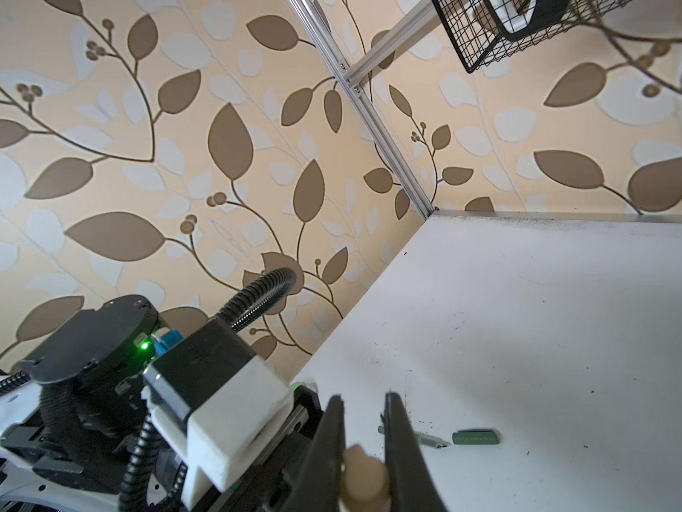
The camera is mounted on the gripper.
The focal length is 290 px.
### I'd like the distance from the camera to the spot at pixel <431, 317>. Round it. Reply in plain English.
Roughly 56 centimetres from the viewpoint.

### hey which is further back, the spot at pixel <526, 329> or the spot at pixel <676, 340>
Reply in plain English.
It's the spot at pixel <526, 329>.

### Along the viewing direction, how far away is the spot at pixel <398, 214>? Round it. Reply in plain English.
I'd estimate 88 centimetres.

